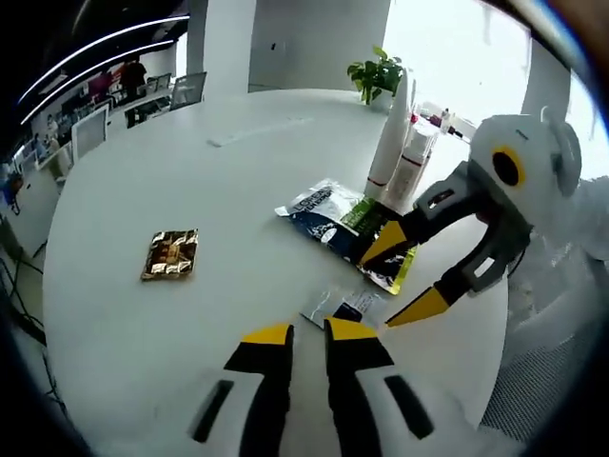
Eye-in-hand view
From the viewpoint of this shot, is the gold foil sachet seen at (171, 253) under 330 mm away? Yes
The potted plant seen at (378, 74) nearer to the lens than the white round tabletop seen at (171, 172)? No
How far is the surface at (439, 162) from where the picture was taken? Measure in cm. Roughly 46.4 cm
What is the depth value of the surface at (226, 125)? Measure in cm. Roughly 44.8 cm
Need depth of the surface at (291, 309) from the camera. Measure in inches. Roughly 6.2 in
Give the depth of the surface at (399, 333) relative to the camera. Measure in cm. Roughly 14.8 cm
